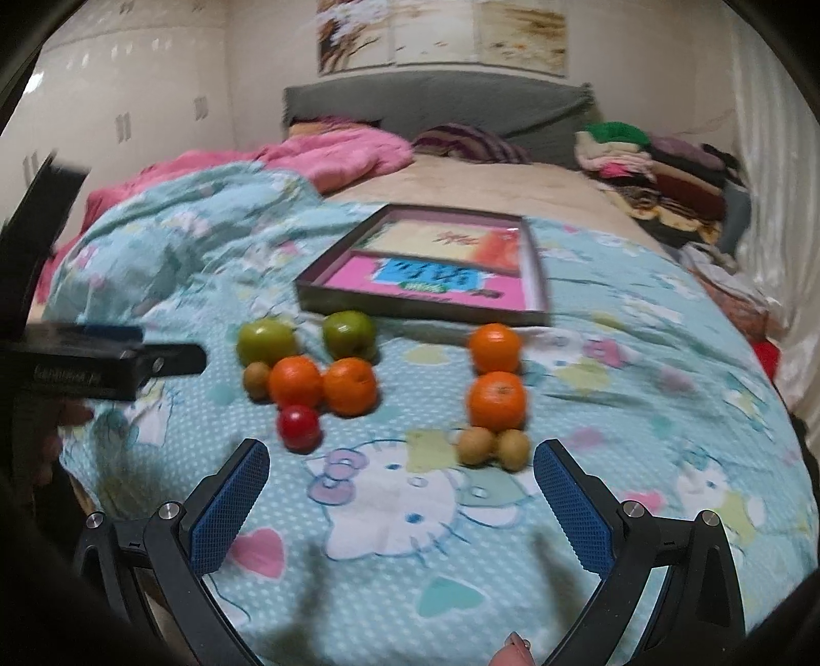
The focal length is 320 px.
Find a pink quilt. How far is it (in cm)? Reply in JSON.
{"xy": [331, 160], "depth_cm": 73.3}
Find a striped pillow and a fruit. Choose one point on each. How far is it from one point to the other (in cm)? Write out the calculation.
Striped pillow: at (451, 140), depth ≈ 132.8 cm
Fruit: at (351, 389), depth ≈ 19.6 cm
Gap across the image ≈ 112.0 cm
Depth gap = 132.8 - 19.6 = 113.2 cm
Total distance = √(gap across the image² + depth gap²) = √(112.0² + 113.2²) = 159.2 cm
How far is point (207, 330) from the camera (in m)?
0.25
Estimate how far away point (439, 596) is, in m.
0.11
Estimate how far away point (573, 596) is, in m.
0.10
